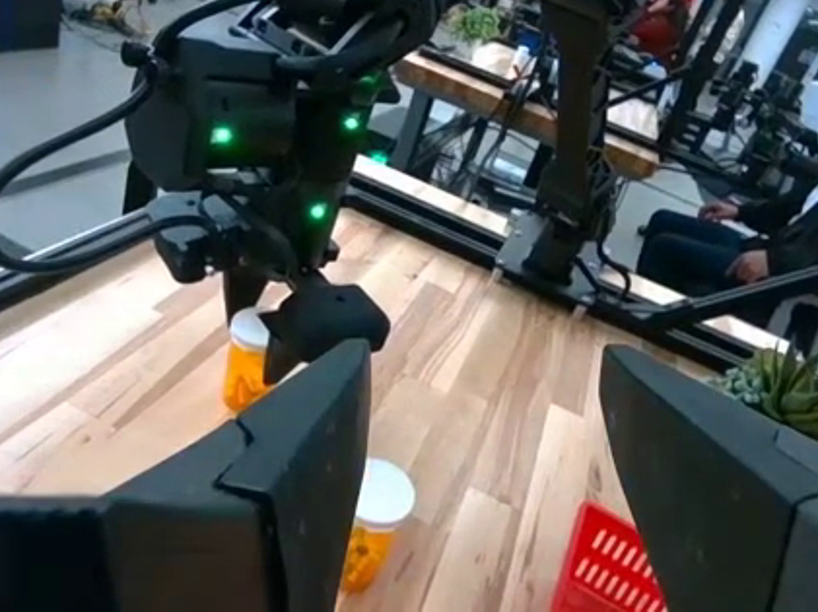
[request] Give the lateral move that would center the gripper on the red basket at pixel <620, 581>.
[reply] right by 10.2 cm
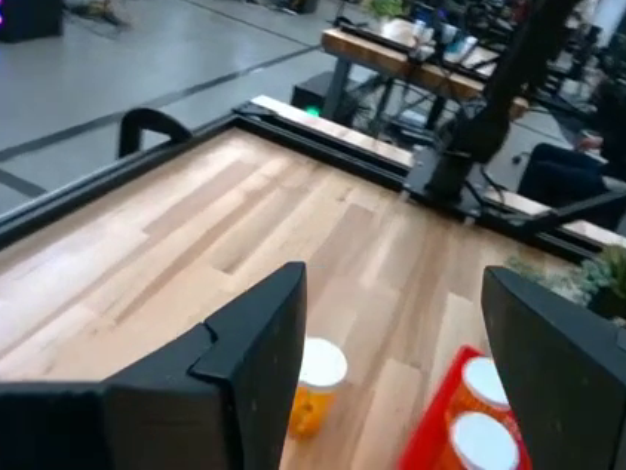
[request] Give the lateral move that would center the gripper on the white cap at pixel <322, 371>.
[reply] left by 3.6 cm
